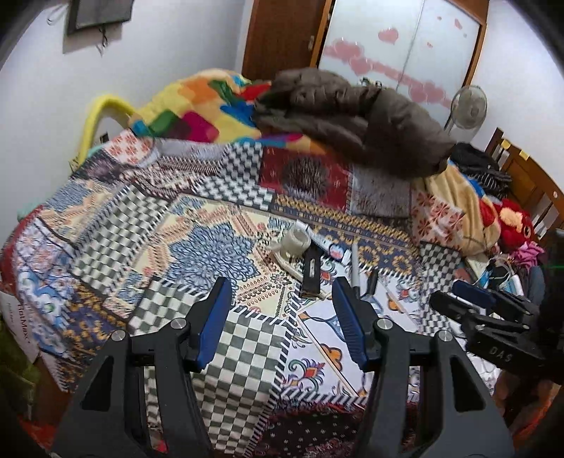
* **the black pen seen at (372, 282) → the white tube seen at (331, 247) length:** 8.4 cm.
* **the patchwork bedspread seen at (197, 247)-to-surface at (344, 167) depth gap:** 16.3 cm.
* **the grey pen seen at (355, 264) camera depth:** 31.1 cm.
* **distance between the grey pen seen at (355, 264) and the pale tape roll seen at (298, 241):** 9.7 cm.
* **the white tube seen at (331, 247) camera range:** 32.9 cm.
* **distance camera to the surface at (328, 343):** 23.3 cm.
* **straight-line distance the patchwork bedspread seen at (197, 247) to the brown jacket seen at (353, 109):** 41.8 cm.
